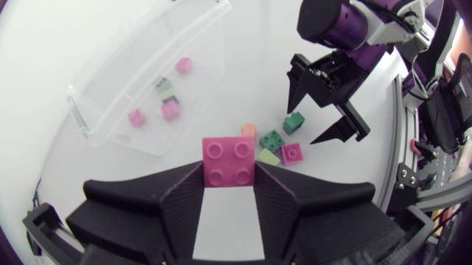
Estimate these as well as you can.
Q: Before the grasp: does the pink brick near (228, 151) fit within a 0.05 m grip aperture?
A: Yes.
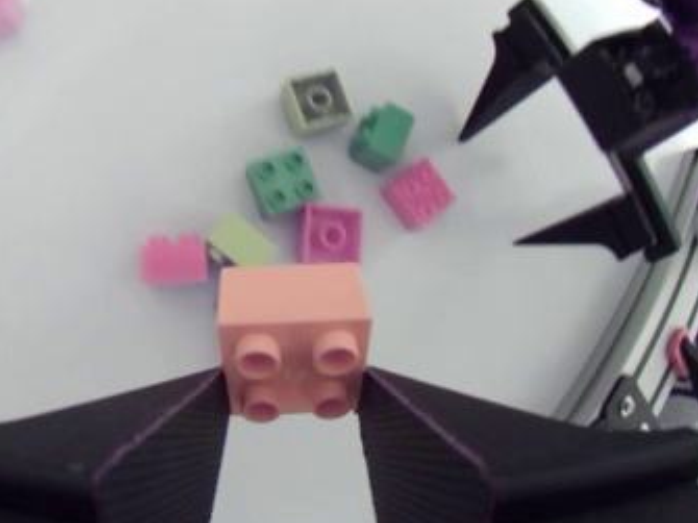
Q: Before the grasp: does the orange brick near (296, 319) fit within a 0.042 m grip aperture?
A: Yes.
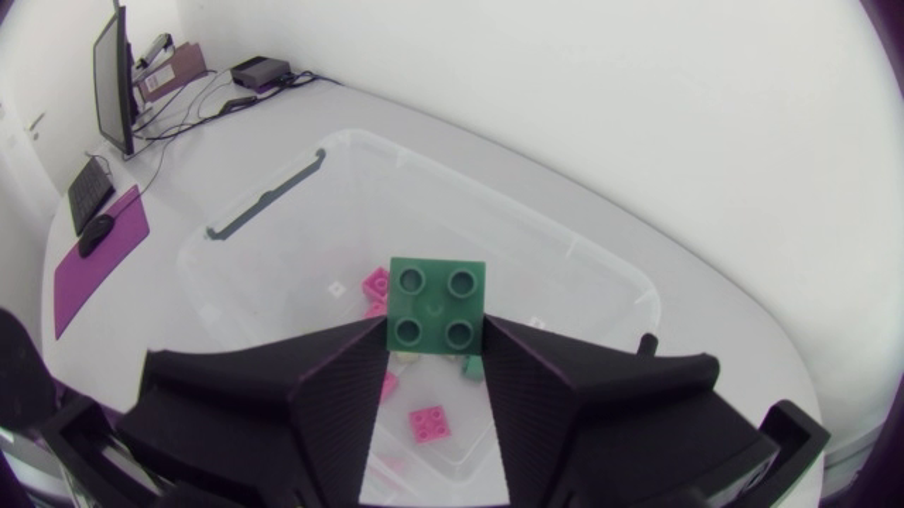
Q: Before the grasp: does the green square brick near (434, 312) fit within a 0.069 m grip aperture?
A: Yes.
